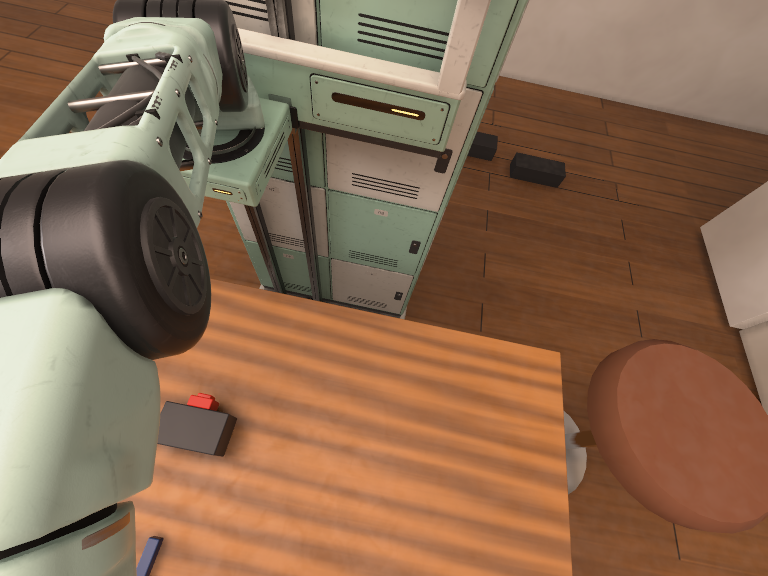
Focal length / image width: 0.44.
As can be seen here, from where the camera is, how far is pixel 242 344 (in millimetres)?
657

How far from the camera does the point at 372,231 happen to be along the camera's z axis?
93.0 centimetres

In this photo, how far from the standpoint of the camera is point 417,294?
5.342 feet

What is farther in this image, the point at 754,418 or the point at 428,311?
the point at 428,311

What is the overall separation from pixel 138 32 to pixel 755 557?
2188 millimetres

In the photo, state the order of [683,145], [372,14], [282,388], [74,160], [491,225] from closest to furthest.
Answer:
[74,160] → [372,14] → [282,388] → [491,225] → [683,145]

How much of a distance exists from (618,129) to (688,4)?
2.163ft

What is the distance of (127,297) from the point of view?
146mm

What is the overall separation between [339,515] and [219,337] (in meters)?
0.366

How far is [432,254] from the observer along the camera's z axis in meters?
1.738

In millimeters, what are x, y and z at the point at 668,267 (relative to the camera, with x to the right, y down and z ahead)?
(1480, -107, 1861)

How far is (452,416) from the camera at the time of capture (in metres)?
0.639

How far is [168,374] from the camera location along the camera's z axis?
61.9 centimetres

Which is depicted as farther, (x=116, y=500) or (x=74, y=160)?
(x=74, y=160)

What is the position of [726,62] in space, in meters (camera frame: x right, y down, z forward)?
(2.084, -1.372, 2.176)

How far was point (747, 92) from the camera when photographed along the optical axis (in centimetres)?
229.7

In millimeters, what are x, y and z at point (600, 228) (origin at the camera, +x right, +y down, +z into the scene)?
(1171, -322, 1934)

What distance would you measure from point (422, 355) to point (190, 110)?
1.729ft

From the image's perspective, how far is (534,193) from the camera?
2000 mm

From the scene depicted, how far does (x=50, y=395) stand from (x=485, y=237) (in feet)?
6.033

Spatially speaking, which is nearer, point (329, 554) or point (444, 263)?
point (329, 554)

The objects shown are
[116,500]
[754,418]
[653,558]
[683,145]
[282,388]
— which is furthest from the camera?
[683,145]

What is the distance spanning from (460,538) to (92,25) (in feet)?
10.817
